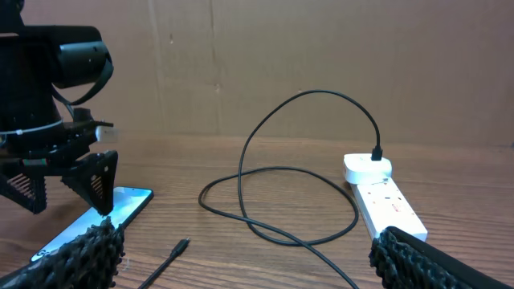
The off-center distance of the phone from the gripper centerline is 19.6 centimetres left.
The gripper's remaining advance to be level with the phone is 26.3 centimetres.
